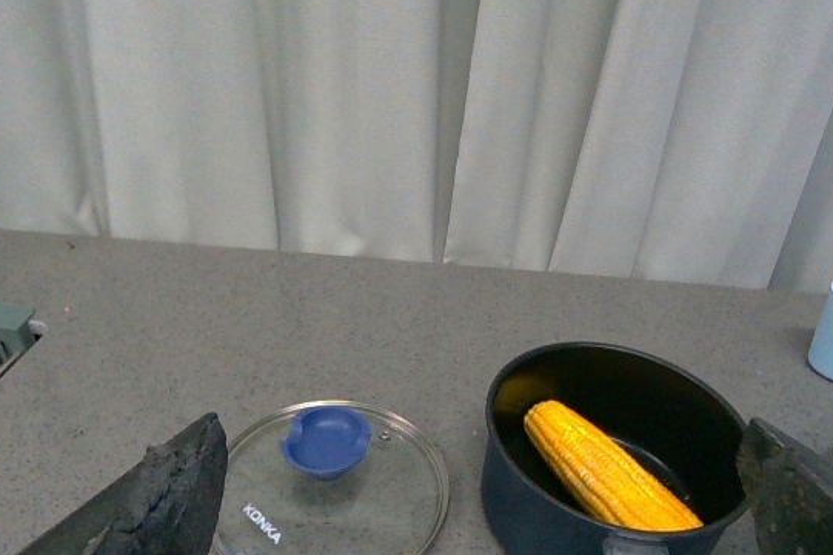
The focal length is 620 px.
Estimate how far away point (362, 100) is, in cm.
62.8
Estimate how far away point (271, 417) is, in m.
0.489
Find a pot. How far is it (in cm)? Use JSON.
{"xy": [673, 423], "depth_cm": 44.8}
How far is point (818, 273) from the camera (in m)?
0.732
